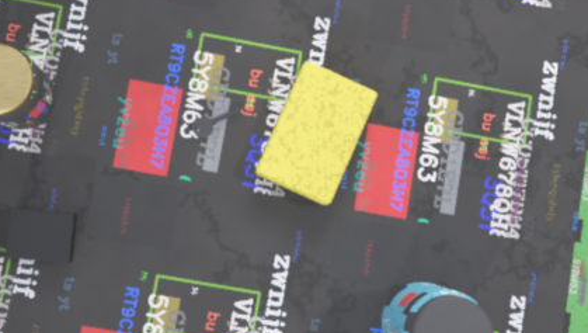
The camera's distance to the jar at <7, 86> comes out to 26 in.
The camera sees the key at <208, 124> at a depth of 32 in.
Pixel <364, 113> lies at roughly 31 in from the camera.
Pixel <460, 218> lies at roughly 33 in from the camera.
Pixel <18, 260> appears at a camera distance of 31 in.
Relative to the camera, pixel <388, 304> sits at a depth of 32 in.
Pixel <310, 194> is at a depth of 31 in.
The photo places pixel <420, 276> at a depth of 33 in.
